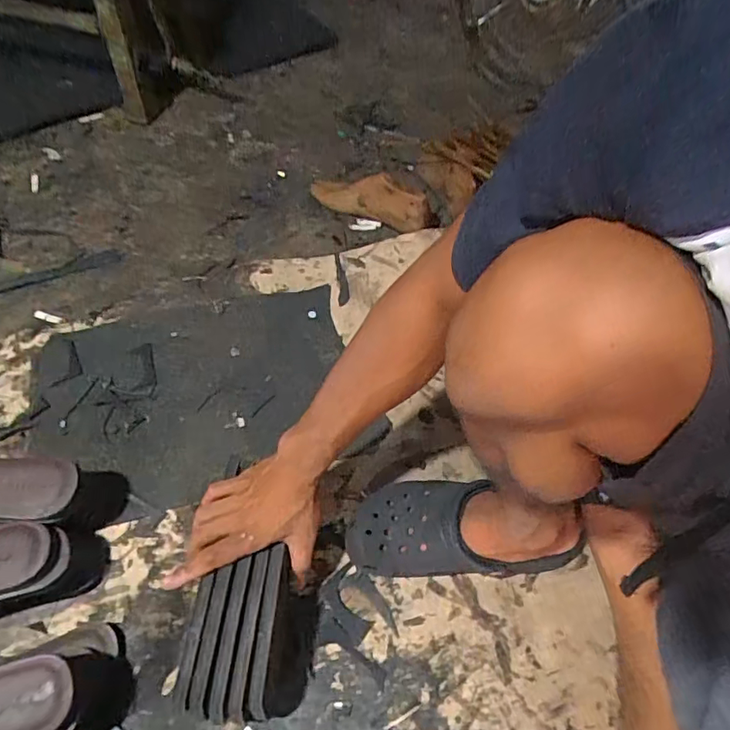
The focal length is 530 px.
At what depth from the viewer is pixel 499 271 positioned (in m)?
0.249

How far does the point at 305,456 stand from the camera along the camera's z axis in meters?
0.506

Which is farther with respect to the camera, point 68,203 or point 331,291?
point 68,203

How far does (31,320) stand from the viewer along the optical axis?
76.2cm

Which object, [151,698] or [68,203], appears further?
[68,203]

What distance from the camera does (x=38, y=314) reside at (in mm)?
766

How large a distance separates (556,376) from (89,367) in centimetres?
65.5

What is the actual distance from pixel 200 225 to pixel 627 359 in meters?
0.784

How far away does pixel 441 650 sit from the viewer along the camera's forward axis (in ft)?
1.804

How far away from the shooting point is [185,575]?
503 millimetres

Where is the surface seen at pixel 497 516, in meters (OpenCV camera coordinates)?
(0.133, 0.152, 0.525)

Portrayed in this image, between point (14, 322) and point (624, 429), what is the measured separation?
31.75 inches

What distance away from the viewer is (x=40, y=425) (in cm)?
66.4

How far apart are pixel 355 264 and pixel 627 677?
0.636 m

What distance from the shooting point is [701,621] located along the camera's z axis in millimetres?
410

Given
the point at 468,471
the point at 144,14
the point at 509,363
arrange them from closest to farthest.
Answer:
the point at 509,363 → the point at 468,471 → the point at 144,14

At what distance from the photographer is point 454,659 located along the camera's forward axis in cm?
54.5

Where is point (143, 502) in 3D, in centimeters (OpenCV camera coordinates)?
(-26.4, 16.4, 63.8)

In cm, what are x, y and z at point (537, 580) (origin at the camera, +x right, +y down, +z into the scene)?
(19.4, 24.1, 58.5)

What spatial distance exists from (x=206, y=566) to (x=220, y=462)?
179 mm

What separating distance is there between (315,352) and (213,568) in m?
0.326

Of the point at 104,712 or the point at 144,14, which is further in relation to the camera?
the point at 144,14

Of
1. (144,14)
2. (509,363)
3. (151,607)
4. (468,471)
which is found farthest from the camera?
(144,14)
